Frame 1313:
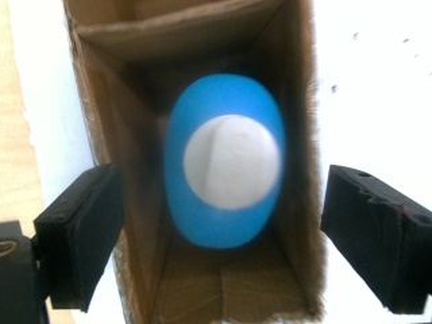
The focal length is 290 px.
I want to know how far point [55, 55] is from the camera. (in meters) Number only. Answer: 0.283
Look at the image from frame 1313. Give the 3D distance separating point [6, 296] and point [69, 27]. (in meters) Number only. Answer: 0.106
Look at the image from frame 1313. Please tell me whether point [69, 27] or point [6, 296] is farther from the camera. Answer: point [69, 27]
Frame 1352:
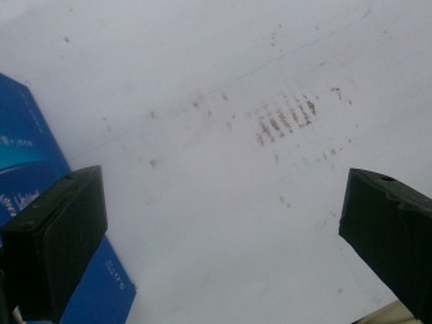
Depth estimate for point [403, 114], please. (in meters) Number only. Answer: 0.340
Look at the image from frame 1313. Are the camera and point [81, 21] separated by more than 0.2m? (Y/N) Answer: N
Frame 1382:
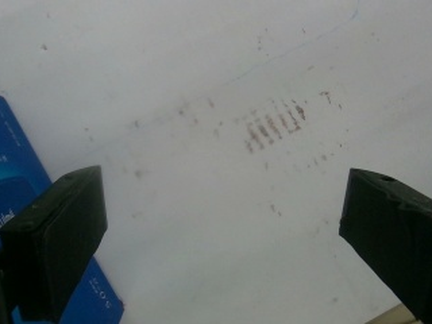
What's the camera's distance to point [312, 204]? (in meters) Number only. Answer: 0.322
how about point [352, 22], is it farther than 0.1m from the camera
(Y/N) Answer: Y
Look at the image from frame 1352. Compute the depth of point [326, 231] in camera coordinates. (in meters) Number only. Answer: 0.334
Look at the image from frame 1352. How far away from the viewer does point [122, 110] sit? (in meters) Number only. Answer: 0.302
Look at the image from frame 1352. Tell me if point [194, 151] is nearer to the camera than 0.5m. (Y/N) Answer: Y
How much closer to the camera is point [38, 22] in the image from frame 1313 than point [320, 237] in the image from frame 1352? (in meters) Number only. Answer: 0.056
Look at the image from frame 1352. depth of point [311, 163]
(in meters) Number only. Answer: 0.329
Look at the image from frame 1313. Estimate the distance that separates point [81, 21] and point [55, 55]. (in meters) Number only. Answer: 0.193
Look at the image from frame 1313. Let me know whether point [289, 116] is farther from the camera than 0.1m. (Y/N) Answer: Y
